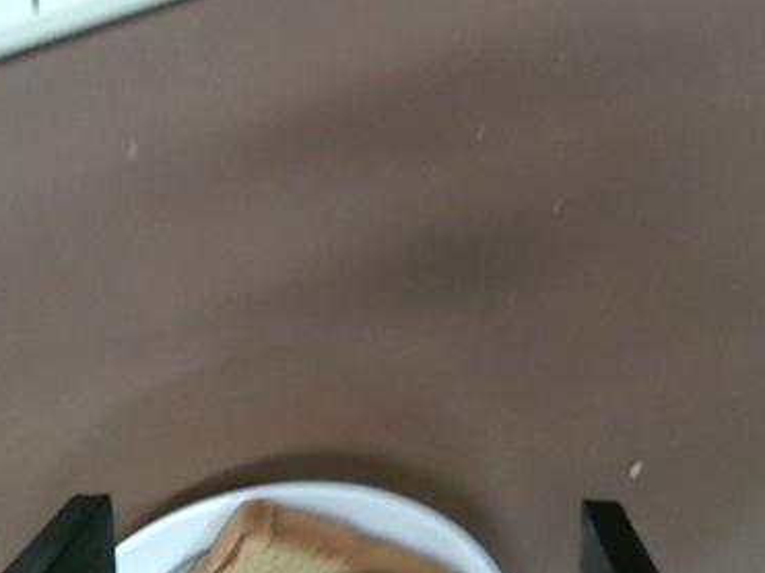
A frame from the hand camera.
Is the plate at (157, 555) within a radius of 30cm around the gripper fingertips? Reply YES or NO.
YES
